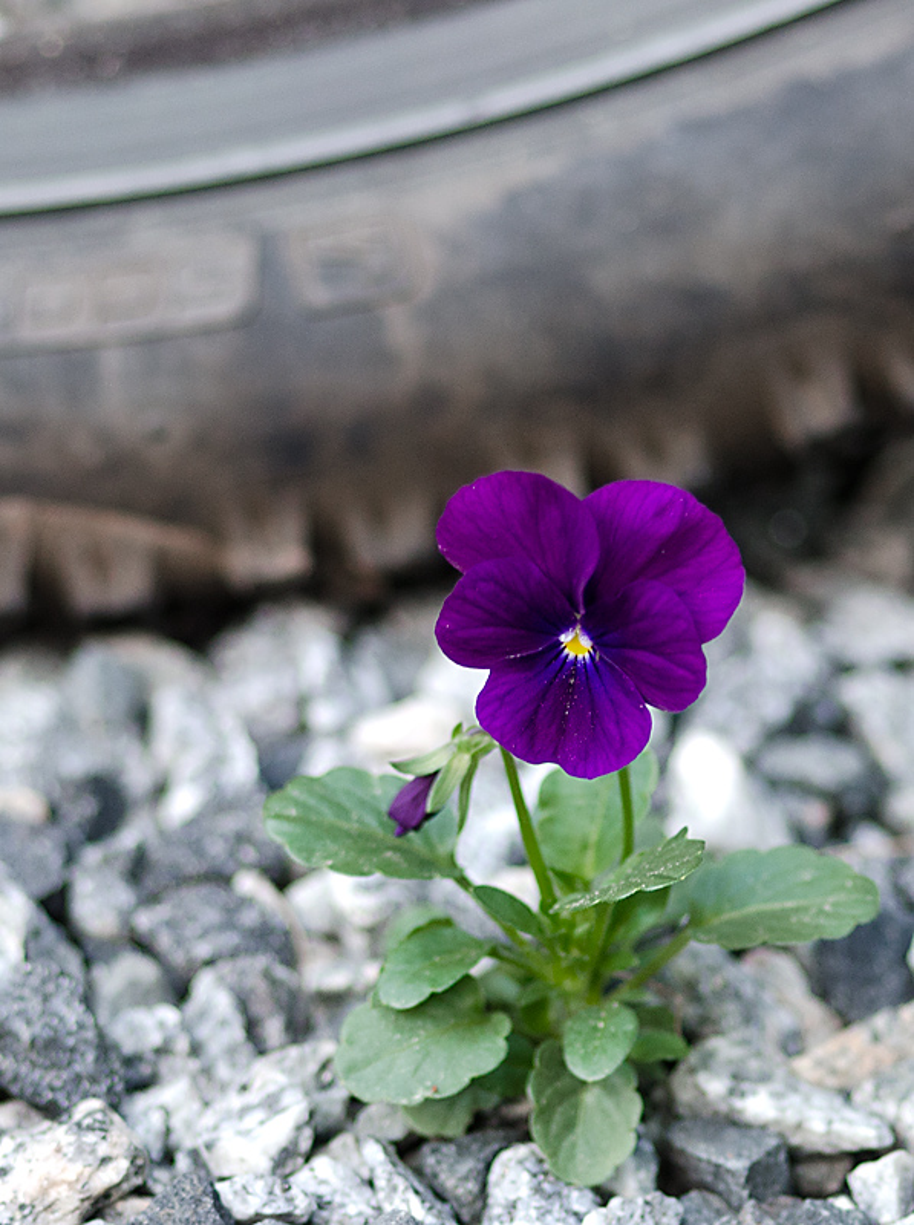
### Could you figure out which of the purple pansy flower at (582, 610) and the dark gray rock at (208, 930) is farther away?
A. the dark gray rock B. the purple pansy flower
A

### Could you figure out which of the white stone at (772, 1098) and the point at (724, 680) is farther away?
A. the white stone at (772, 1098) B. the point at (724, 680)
B

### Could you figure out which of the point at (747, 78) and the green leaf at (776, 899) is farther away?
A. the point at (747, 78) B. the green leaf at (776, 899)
A

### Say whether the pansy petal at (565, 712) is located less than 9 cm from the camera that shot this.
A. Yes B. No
B

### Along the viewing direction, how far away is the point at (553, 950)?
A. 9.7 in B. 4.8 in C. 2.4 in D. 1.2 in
A

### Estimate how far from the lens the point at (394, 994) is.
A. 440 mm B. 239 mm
B

